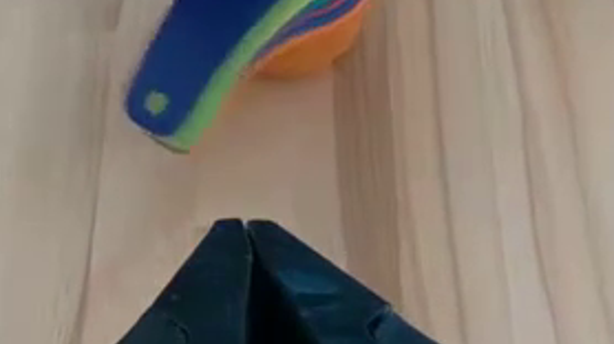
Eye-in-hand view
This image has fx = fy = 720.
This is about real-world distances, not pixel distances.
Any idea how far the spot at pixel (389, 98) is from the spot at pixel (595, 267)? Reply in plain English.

The vector from the spot at pixel (389, 98) to the spot at pixel (595, 267) has a length of 11.7 centimetres.

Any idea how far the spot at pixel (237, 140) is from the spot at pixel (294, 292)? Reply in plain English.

The vector from the spot at pixel (237, 140) to the spot at pixel (294, 292) has a length of 26.8 centimetres.

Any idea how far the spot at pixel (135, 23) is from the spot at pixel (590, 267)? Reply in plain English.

The vector from the spot at pixel (135, 23) to the spot at pixel (590, 267) has a length of 24.3 centimetres.

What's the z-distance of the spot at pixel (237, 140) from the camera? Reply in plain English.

In this image, the depth of the spot at pixel (237, 140) is roughly 34.6 centimetres.

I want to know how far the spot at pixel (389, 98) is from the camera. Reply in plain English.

The distance between the lens and the spot at pixel (389, 98) is 36.2 centimetres.

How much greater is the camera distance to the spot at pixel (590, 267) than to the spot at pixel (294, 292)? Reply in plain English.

How much farther the spot at pixel (590, 267) is than the spot at pixel (294, 292) from the camera: 26.1 centimetres.

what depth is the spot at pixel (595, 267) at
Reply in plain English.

The spot at pixel (595, 267) lies at roughly 34.4 centimetres from the camera.

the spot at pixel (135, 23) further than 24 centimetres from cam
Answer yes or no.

yes

